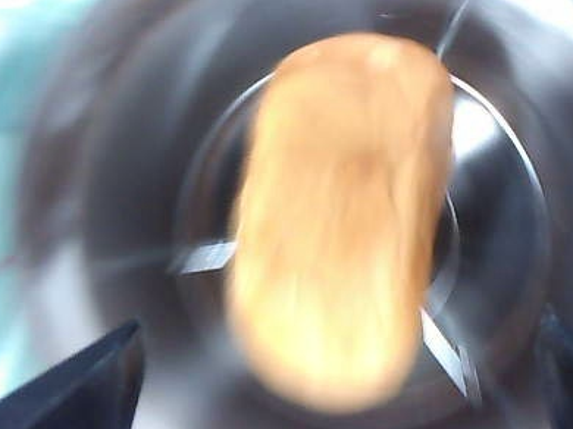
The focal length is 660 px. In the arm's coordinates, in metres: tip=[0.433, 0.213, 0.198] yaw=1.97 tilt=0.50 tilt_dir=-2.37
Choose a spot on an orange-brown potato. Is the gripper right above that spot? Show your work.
Orange-brown potato: at (343, 216)
Spot straight below the gripper: (367, 325)
Error right in the picture: about -0.005 m
Error up in the picture: about 0.024 m
Picture right, in the arm's axes = (cos(yaw), sin(yaw)) = (cos(1.97), sin(1.97)) = (-0.389, 0.921)
Picture up, in the arm's axes = (-sin(yaw), cos(yaw)) = (-0.921, -0.389)
Move = error right * picture right + error up * picture up = -0.005 * (-0.389, 0.921) + 0.024 * (-0.921, -0.389) = (-0.020, -0.014) m
Goal = tip + move = (0.433, 0.213) + (-0.020, -0.014) = (0.413, 0.199) m
Length of the move = sqrt((-0.020)^2 + (-0.014)^2) = 0.024 m
Lined up (within 0.02 m)? 0.024 >= 0.02, so no
